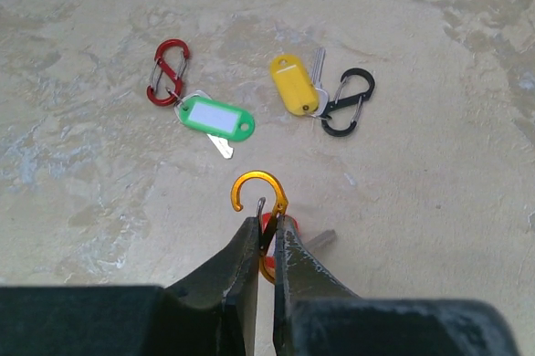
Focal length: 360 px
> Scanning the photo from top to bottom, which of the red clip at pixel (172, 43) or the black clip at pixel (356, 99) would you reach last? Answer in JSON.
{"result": "the black clip"}
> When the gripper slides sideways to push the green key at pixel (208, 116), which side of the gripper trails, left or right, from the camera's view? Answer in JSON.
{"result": "right"}
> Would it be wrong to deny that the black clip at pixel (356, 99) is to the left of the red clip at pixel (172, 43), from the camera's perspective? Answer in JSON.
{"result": "no"}
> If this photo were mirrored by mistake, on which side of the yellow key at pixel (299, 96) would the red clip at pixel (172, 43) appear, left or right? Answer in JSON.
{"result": "right"}
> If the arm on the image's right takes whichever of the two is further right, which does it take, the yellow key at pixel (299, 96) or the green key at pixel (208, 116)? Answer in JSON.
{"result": "the yellow key"}
